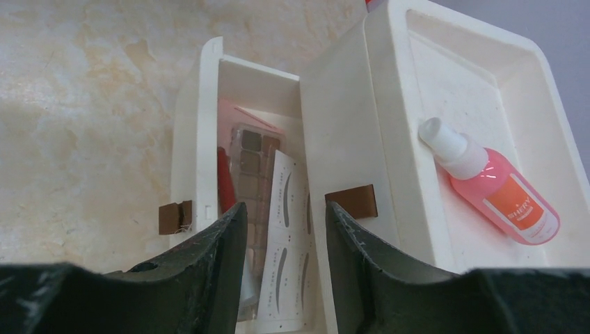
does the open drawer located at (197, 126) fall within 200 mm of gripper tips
yes

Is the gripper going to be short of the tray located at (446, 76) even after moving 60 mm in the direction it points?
yes

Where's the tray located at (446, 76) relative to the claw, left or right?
right

